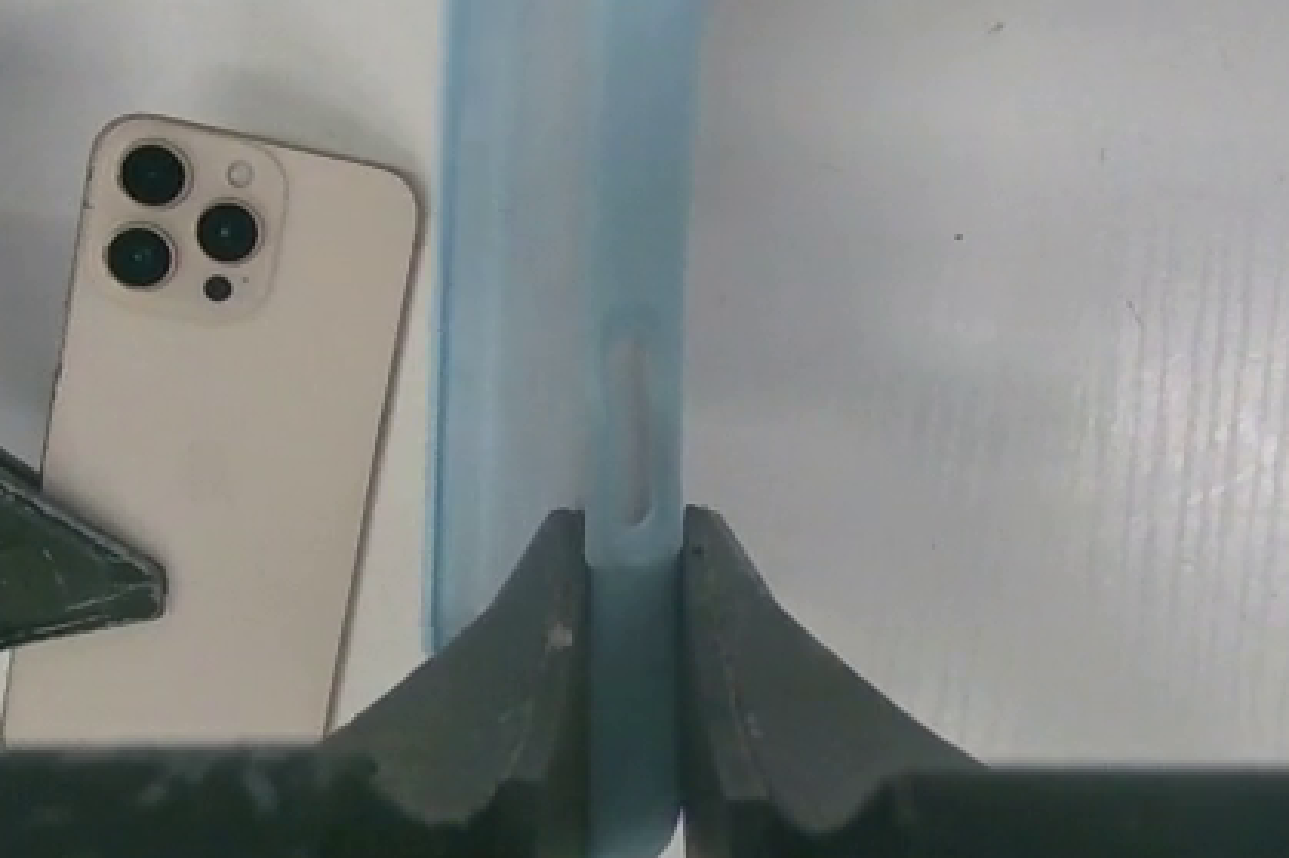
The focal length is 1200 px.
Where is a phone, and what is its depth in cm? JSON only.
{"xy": [247, 266], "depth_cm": 28.9}
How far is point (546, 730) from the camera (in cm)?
8.4
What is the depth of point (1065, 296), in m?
0.256
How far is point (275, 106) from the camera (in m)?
0.313
